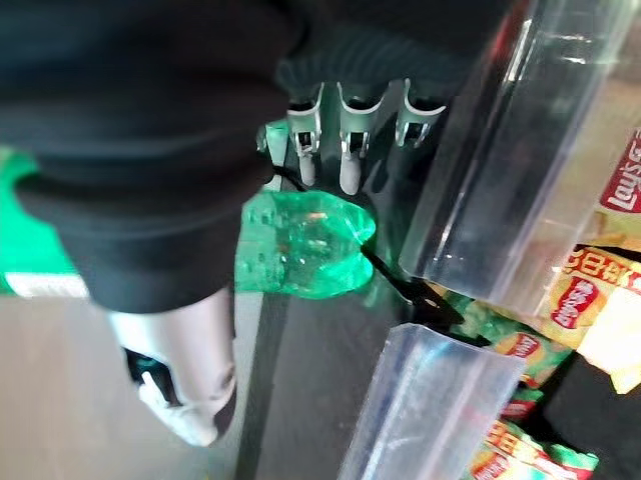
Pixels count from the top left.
Operator: Report the depth value at the spot at <391, 71>. Report lengths in centimeters.
Robot: 6.7cm
Operator: Report the depth value at the spot at <187, 300>. Report lengths in centimeters.
Robot: 6.3cm
Operator: Report the depth value at the spot at <325, 75>. Report lengths in centimeters.
Robot: 6.5cm
Operator: Report the depth value at the spot at <481, 457>. Report lengths in centimeters.
Robot: 41.3cm
Operator: Report the depth value at the spot at <46, 192>. Report lengths in centimeters.
Robot: 4.8cm
Operator: Report the depth value at the spot at <209, 283>. Report lengths in centimeters.
Robot: 6.4cm
Operator: Quick one: depth of the spot at <159, 347> (centimeters)?
Robot: 6.7cm
